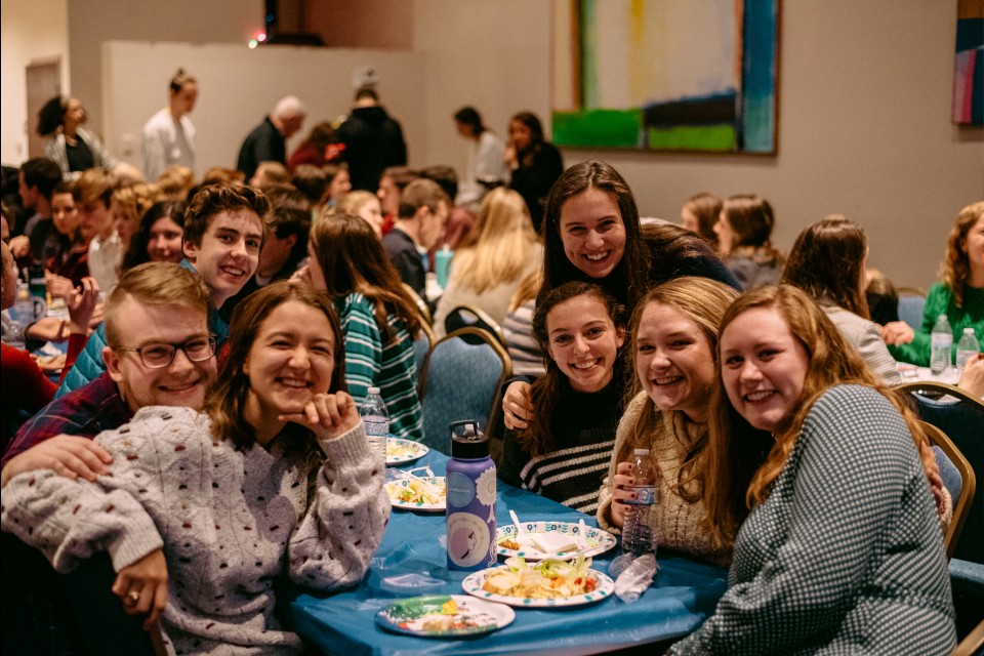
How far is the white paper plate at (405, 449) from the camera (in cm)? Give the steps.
Opposite edges: (386, 447), (430, 449)
Real span: about 12.5 cm
Span in pixels = sqrt((430 - 386)^2 + (449 - 447)^2) = 44 px
Focal length: about 1160 px
Distance = focal length * real span / span in pixels = 1160 * 12.5 / 44 = 329.5 cm
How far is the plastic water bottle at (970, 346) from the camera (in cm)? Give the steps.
Opposite edges: (964, 328), (963, 368)
Real span: about 15.8 cm
Span in pixels = sqrt((964 - 963)^2 + (368 - 328)^2) = 40 px
Distance = focal length * real span / span in pixels = 1160 * 15.8 / 40 = 458.2 cm
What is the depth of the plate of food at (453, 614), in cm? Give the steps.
Opposite edges: (375, 616), (515, 616)
Real span: about 24.7 cm
Span in pixels = 515 - 375 = 140 px
Distance = focal length * real span / span in pixels = 1160 * 24.7 / 140 = 204.7 cm
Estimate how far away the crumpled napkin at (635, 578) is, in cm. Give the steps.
Opposite edges: (616, 596), (655, 557)
Real span: about 10.6 cm
Span in pixels = sqrt((655 - 616)^2 + (596 - 557)^2) = 55 px
Distance = focal length * real span / span in pixels = 1160 * 10.6 / 55 = 223.6 cm
